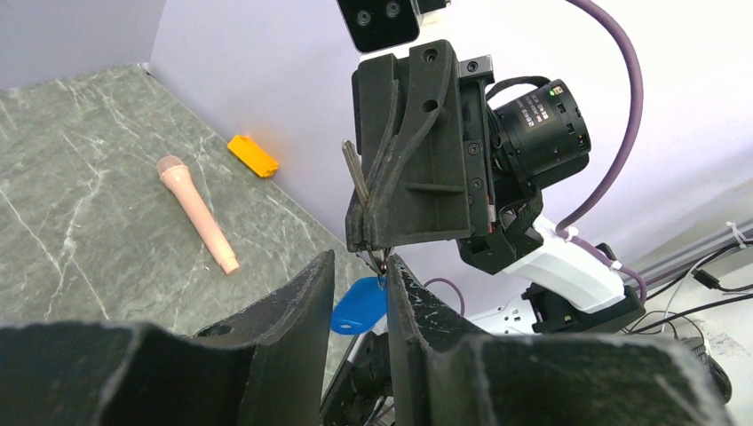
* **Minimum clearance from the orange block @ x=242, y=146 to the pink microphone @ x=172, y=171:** 14.4 cm
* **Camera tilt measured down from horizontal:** 35 degrees
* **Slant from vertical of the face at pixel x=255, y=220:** 90 degrees
